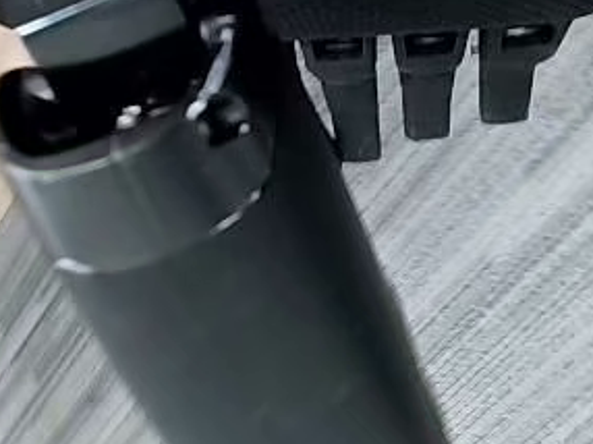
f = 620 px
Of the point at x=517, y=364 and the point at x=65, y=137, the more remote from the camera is the point at x=517, y=364.
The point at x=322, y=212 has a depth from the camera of 71 mm.
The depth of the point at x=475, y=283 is 618 mm.
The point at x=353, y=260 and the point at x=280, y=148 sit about 17 mm from each other.
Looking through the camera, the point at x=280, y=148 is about 66 mm away.
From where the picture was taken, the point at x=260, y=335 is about 69 mm away.
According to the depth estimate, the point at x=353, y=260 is 75 mm from the camera.
